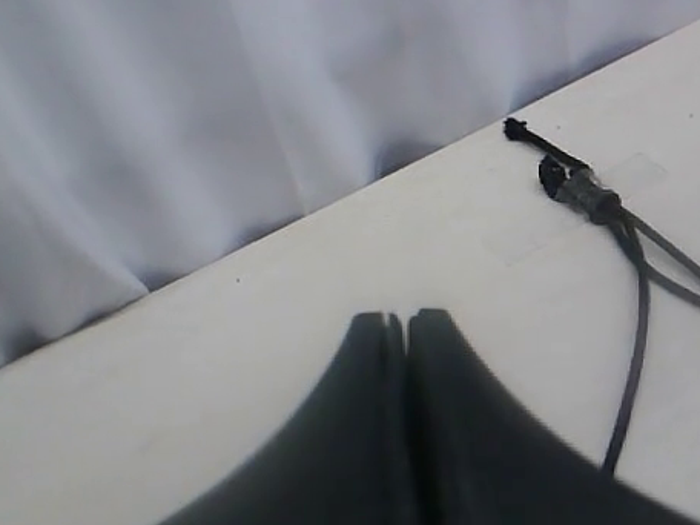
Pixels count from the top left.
1. farther from camera: the surface at (257, 88) than the surface at (392, 151)?
No
2. How far is the surface at (473, 375) from me, looking through this camera (centimetres)? Leave out the unit.
9.4
3. Find the depth of the surface at (231, 439). Use centimetres. Leave out the unit.
48.8
